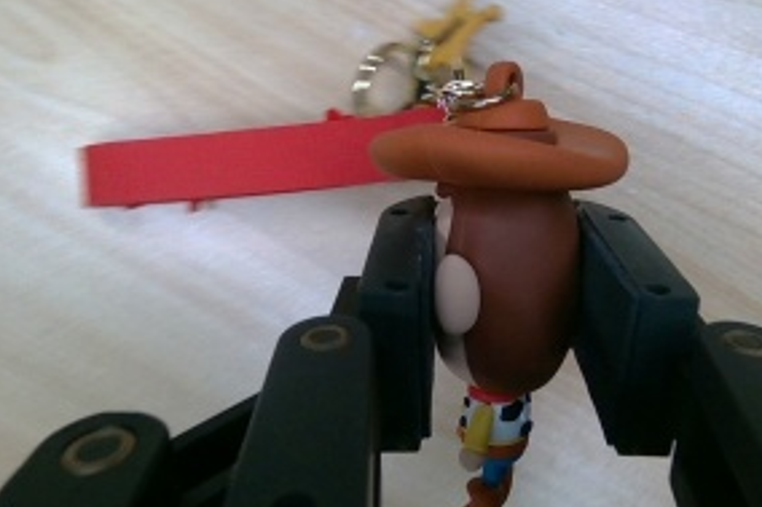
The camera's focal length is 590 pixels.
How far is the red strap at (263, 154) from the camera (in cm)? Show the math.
Actual size ≈ 1.6 cm
Edges: (261, 129), (268, 191)
Apparent size = √((268 - 261)² + (191 - 129)²) = 62 px
Distance = focal length · actual size / apparent size = 590 · 1.6 / 62 = 15.2 cm
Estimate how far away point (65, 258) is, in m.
0.166
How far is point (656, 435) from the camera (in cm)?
8.0
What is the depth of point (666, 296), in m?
0.074
